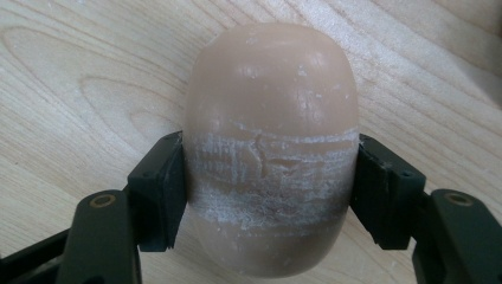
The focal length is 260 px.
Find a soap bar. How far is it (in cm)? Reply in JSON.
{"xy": [270, 133], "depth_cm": 6.9}
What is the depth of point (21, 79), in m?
0.096
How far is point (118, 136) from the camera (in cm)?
10.3
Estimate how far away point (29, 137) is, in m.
0.103
